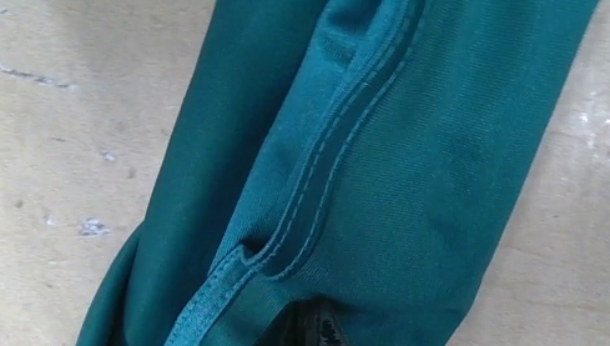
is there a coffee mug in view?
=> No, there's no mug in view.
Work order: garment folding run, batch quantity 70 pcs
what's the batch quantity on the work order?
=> The batch quantity is 70 pcs.
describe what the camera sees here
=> A folded teal fabric item with a stitched seam lies on a pale, scuffed surface, with a dark gripper tip at the bottom edge.
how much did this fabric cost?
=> Can't tell from a photo.
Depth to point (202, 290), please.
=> 153 mm
